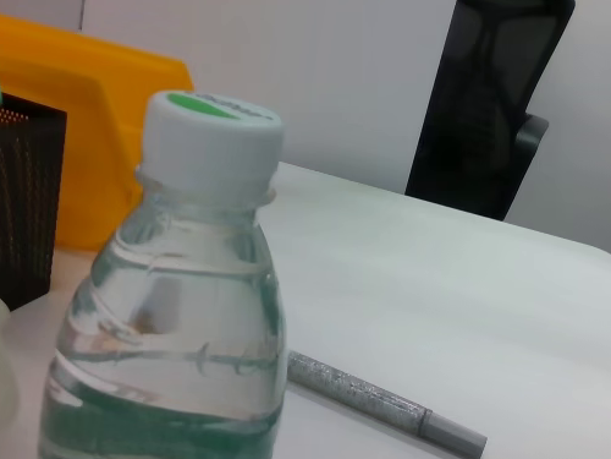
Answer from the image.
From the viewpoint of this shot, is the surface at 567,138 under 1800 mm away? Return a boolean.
False
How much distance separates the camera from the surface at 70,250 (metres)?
The camera is 0.504 m from the surface at 70,250.
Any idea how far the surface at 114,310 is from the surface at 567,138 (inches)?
My estimate is 102.5 in.
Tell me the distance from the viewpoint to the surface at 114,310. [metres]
0.165 m, roughly.
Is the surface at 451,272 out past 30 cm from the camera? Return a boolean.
True
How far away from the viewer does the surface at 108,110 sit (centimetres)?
45.9 cm.
